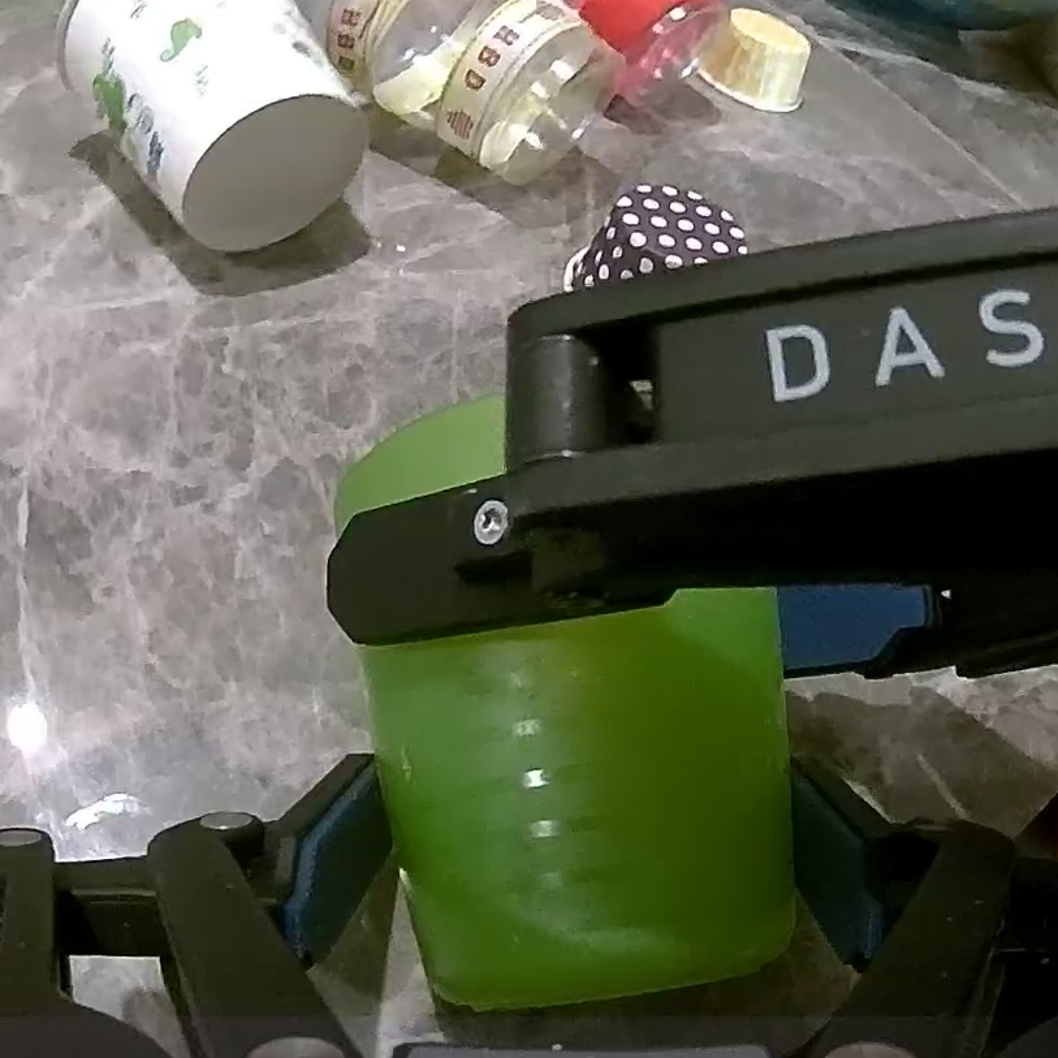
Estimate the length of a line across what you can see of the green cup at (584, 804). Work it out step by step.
Real size: about 5.5 cm
Opposite edges: (395, 834), (788, 772)
Size in pixels = sqrt((788 - 395)^2 + (834 - 772)^2) = 398 px
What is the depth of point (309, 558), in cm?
18.9
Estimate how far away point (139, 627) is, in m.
0.170
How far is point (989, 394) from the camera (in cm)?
5.6
